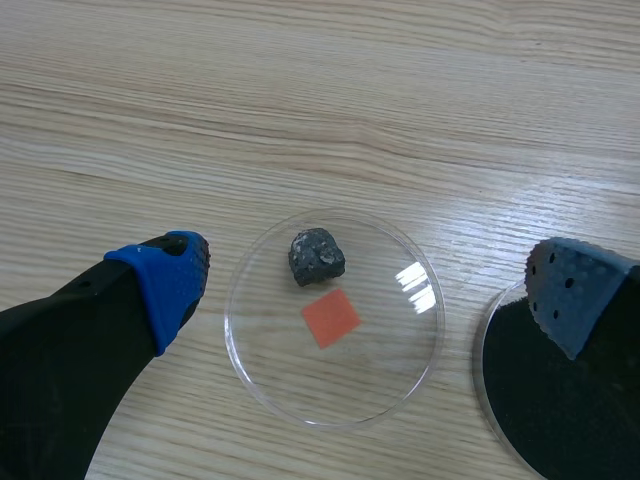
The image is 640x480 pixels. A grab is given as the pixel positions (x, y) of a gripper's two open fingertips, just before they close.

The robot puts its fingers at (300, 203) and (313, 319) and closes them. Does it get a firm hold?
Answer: Yes

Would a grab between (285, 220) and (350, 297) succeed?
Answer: Yes

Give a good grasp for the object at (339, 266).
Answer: [[264, 265], [366, 248]]

